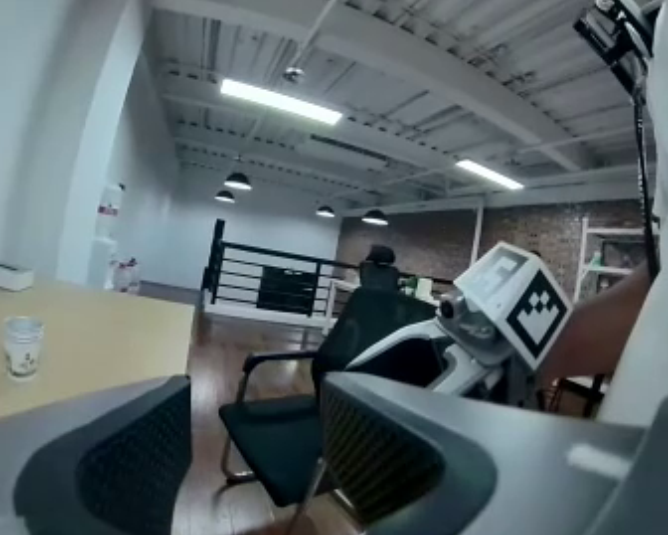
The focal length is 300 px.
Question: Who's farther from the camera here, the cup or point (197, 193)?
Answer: point (197, 193)

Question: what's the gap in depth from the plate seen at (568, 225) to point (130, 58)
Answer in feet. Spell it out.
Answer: not in view

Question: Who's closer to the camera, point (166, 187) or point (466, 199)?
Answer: point (166, 187)

